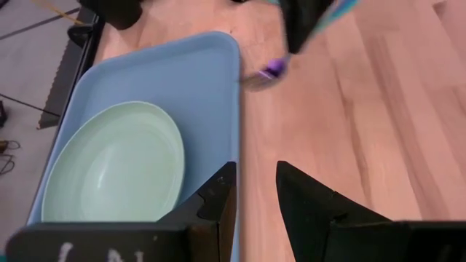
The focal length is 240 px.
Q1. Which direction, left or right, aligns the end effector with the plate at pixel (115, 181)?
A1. left

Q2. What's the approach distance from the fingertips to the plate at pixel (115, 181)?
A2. 23.4 centimetres

